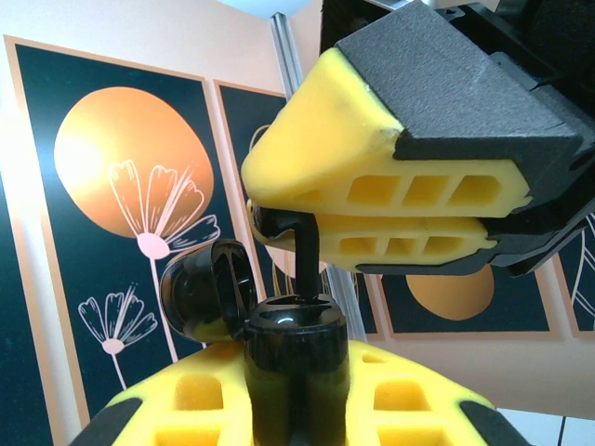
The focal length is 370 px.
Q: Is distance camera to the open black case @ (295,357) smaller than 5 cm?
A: No
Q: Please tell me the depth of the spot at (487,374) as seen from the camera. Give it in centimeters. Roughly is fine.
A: About 71 cm
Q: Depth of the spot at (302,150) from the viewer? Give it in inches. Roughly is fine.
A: About 3 in
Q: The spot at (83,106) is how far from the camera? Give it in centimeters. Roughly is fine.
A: About 56 cm
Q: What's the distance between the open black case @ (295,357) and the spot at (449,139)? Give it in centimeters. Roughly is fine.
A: About 5 cm
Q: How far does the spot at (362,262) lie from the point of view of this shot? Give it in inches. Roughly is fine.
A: About 4 in
